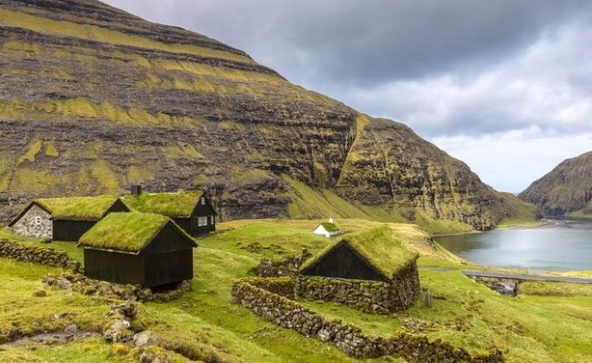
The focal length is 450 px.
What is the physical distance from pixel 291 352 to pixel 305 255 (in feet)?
93.9

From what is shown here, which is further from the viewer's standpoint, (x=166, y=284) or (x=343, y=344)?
(x=166, y=284)

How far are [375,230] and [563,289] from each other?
37.3 meters

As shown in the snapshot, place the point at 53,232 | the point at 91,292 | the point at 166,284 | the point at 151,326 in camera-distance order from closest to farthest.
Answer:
the point at 151,326 → the point at 91,292 → the point at 166,284 → the point at 53,232

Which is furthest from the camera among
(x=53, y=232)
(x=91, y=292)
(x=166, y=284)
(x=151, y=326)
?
(x=53, y=232)

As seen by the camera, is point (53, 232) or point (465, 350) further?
point (53, 232)

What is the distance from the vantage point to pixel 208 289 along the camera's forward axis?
3439cm

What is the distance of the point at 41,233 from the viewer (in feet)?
161

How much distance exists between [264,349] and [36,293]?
1294 centimetres

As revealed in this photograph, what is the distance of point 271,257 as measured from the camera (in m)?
58.2

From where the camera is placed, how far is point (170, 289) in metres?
33.1

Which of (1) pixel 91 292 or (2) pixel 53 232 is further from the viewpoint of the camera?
(2) pixel 53 232

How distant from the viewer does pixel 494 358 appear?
2346cm

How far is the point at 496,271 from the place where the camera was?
7199 centimetres

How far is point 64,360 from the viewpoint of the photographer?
14944mm

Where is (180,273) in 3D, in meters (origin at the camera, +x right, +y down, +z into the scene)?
(-8.50, 6.80, 33.45)

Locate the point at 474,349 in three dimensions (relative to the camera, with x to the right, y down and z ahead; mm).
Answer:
(9338, 8792, 23649)

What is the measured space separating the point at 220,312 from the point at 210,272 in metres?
11.4

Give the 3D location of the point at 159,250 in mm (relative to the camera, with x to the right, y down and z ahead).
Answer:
(-9656, 4891, 32113)

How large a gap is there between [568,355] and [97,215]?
137ft

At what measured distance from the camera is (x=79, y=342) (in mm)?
17000

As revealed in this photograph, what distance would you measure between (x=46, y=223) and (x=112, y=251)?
844 inches

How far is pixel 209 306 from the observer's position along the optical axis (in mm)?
29900
